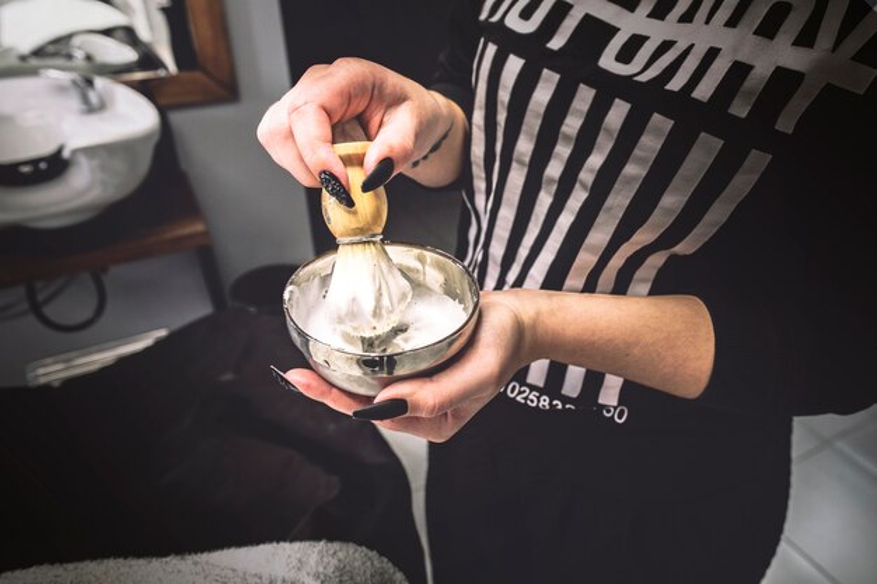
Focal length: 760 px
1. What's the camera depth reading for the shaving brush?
14.8 inches
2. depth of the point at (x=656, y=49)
18.2 inches
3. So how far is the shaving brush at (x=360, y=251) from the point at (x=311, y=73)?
3.9 inches
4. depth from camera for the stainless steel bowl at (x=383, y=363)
14.2 inches
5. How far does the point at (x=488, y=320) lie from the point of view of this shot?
16.7 inches
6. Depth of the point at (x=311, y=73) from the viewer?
15.6 inches
